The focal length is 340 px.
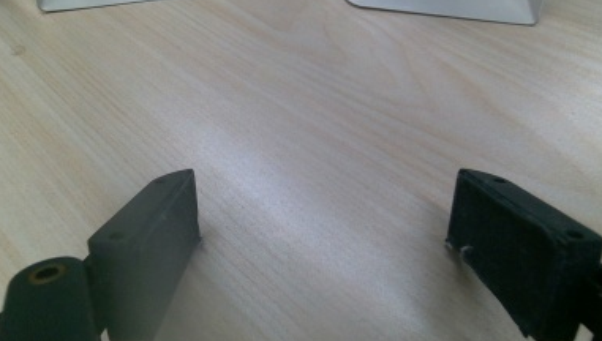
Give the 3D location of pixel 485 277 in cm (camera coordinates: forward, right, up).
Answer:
(7.6, 4.1, -2.4)

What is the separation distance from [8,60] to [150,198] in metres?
0.122

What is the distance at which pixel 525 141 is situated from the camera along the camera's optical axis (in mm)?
122

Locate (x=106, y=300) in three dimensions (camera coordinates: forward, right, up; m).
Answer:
(0.059, -0.034, -0.023)

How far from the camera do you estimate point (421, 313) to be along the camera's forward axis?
0.309ft

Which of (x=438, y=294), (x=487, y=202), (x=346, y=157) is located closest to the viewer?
(x=487, y=202)

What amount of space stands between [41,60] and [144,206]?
0.377 ft

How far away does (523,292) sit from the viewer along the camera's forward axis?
6.5 cm

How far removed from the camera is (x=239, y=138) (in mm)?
121

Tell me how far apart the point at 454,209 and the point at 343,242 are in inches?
1.29

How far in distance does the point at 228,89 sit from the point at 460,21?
10.7 centimetres

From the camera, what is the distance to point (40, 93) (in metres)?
0.130

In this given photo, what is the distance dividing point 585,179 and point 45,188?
179 millimetres

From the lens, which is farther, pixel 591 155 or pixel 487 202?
pixel 591 155

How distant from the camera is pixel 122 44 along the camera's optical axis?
0.470 feet

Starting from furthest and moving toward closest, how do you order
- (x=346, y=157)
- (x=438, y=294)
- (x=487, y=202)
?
(x=346, y=157) > (x=438, y=294) > (x=487, y=202)

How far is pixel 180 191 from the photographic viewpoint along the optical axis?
77mm

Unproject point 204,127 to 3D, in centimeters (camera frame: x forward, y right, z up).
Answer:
(12.3, -3.5, 1.6)

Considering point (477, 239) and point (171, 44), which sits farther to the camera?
point (171, 44)

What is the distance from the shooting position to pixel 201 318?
0.093 m

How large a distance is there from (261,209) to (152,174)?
39mm

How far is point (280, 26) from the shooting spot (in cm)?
15.0

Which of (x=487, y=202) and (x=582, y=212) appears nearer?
(x=487, y=202)
